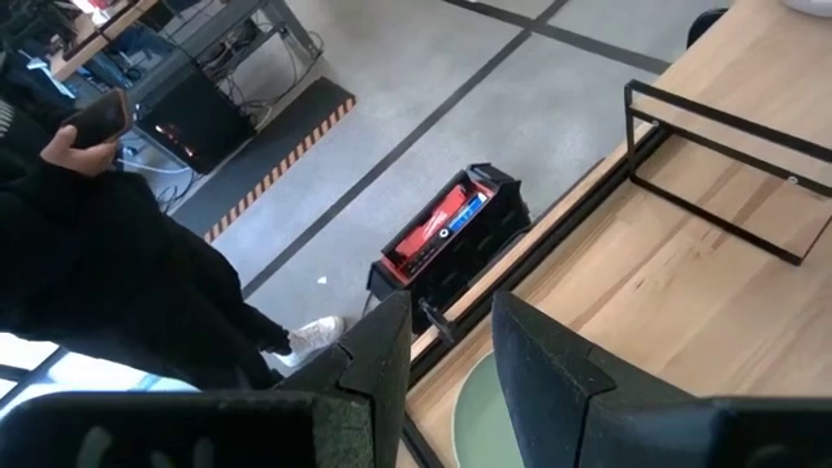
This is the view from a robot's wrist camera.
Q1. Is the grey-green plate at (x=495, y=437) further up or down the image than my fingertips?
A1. down

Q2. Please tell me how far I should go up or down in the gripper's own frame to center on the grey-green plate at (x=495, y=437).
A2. down: 12.8 inches

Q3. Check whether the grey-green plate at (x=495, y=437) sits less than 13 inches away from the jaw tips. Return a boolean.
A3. false

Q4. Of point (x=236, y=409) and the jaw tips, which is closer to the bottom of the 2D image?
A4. point (x=236, y=409)

